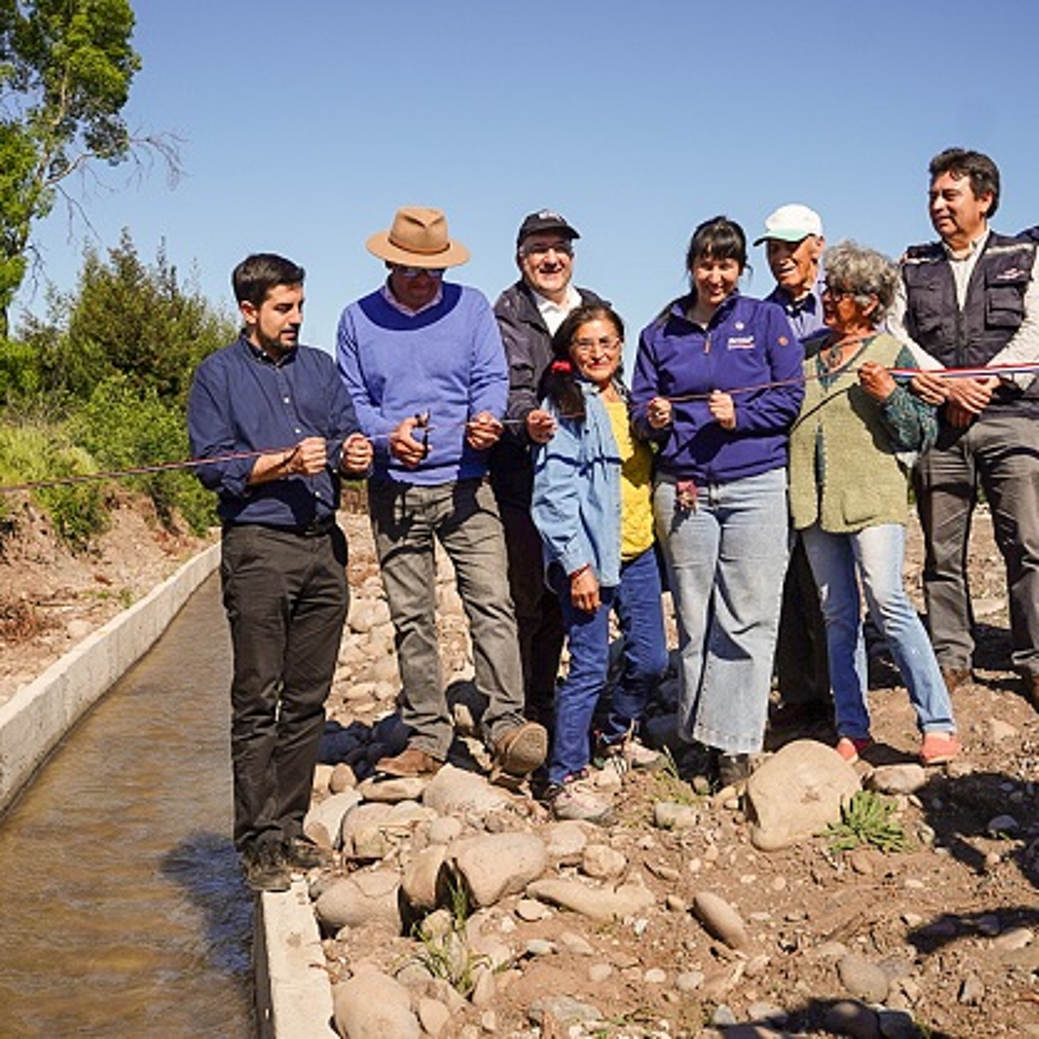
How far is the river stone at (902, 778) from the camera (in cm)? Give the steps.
Edges: (867, 779), (929, 778)
Actual size ≈ 21.7 cm
Apparent size = √((929 - 867)² + (779 - 778)²) = 62 px
Focal length ≈ 1330 px
Distance from the camera = focal length · actual size / apparent size = 1330 · 21.7 / 62 = 465.5 cm
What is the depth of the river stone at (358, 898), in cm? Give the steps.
Edges: (313, 902), (399, 902)
Actual size ≈ 28.8 cm
Apparent size = 399 - 313 = 86 px
Distance from the camera = focal length · actual size / apparent size = 1330 · 28.8 / 86 = 445.4 cm
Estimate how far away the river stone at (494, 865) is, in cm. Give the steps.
Edges: (462, 882), (544, 841)
Actual size ≈ 29.1 cm
Apparent size = √((544 - 462)² + (882 - 841)²) = 92 px
Distance from the camera = focal length · actual size / apparent size = 1330 · 29.1 / 92 = 420.7 cm
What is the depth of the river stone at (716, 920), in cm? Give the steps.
Edges: (691, 898), (749, 942)
Actual size ≈ 21.0 cm
Apparent size = √((749 - 691)² + (942 - 898)²) = 73 px
Distance from the camera = focal length · actual size / apparent size = 1330 · 21.0 / 73 = 382.6 cm
